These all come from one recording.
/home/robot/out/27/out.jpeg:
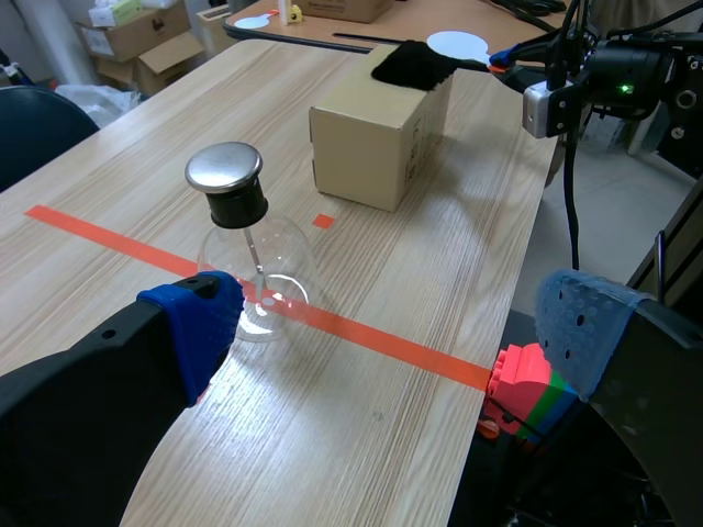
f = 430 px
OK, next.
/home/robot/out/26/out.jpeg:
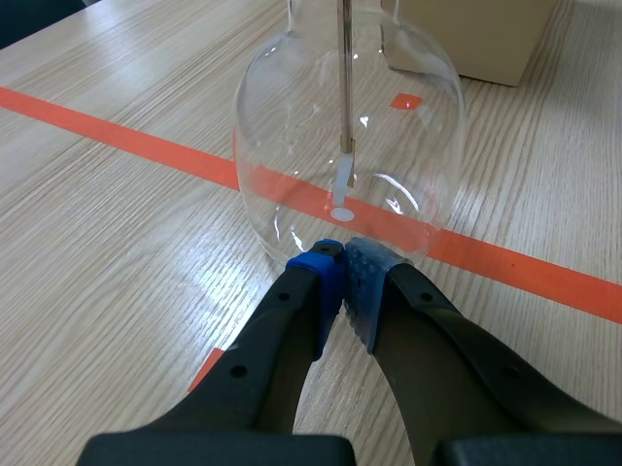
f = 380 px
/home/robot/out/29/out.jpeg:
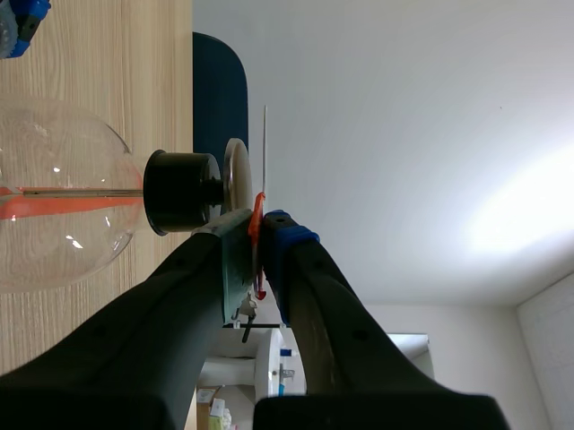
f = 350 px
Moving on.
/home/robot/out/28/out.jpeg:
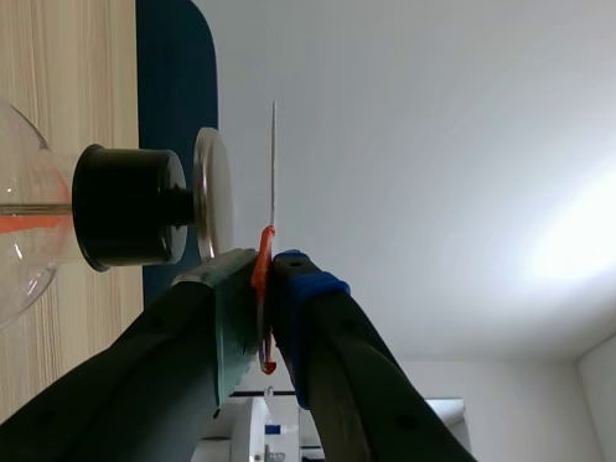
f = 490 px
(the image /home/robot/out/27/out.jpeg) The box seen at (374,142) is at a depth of 416 mm.
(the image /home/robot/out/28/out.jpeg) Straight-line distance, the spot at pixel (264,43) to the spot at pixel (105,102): 729 mm.
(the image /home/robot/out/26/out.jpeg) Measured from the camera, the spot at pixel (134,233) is 202 mm away.
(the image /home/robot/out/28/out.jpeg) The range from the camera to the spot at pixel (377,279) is 1932 mm.
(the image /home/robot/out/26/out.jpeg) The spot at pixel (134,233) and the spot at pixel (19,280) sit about 58 mm from each other.
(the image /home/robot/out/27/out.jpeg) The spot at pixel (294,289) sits 358 mm from the camera.
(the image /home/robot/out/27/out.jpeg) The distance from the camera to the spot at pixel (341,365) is 350 mm.
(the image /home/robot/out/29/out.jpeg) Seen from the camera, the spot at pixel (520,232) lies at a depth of 1754 mm.
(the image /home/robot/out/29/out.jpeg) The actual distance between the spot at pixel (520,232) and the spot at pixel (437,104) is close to 1003 mm.
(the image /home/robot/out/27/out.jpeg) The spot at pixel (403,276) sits 414 mm from the camera.
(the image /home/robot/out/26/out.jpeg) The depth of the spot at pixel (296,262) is 124 mm.
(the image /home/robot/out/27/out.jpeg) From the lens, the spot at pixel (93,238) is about 453 mm away.
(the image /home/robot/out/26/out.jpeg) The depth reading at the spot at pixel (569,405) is 70 mm.
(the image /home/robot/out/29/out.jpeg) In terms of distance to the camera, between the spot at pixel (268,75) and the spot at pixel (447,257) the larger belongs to the spot at pixel (447,257).
